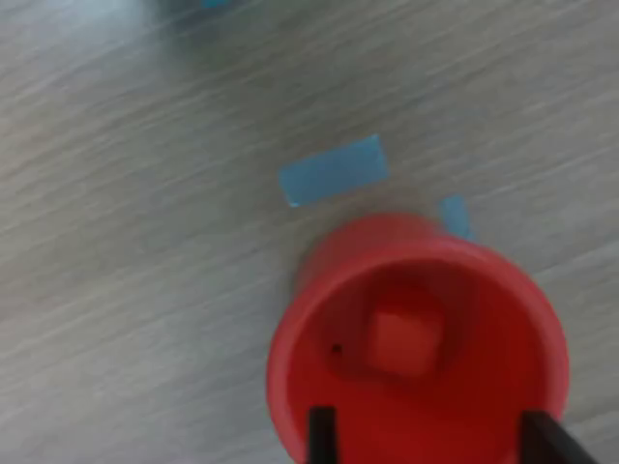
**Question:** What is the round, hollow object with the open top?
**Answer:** It is a red cup.

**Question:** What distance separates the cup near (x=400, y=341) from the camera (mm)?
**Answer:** about 259 mm

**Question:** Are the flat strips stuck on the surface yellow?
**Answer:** No, the flat strips on the surface are blue.

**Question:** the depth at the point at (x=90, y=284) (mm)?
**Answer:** about 255 mm

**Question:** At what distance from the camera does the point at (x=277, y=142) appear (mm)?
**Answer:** about 240 mm

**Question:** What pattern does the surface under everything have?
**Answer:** A streaky wood-grain pattern

